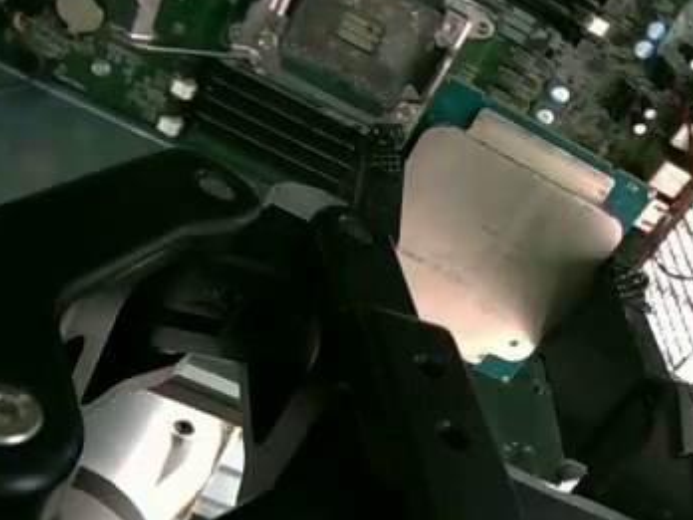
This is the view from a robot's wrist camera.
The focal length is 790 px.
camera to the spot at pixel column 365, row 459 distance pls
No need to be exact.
8 centimetres.
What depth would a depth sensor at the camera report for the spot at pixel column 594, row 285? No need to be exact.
15 centimetres.
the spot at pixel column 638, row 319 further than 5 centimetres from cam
Yes.
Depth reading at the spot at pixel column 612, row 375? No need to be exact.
13 centimetres.
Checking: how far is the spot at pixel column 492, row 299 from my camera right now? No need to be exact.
15 centimetres.
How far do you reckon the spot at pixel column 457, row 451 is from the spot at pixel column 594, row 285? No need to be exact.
8 centimetres.
